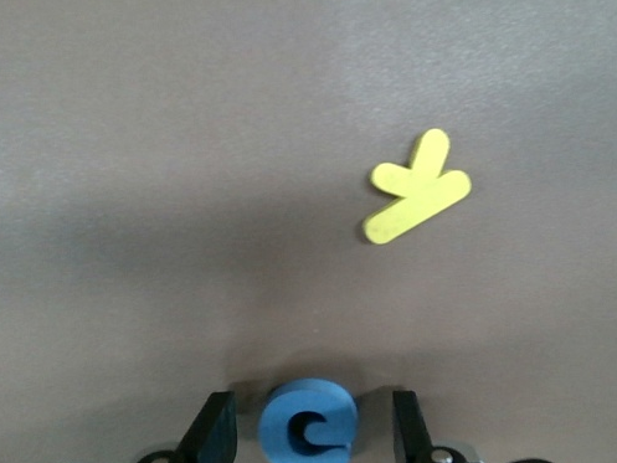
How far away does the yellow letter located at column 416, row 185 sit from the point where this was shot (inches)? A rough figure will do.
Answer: 5
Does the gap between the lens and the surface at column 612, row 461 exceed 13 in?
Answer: No
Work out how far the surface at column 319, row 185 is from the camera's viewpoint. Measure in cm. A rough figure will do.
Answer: 15
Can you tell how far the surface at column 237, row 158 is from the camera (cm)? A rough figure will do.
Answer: 15
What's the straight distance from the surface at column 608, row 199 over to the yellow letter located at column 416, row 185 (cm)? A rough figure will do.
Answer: 6
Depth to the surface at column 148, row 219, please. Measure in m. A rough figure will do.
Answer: 0.15
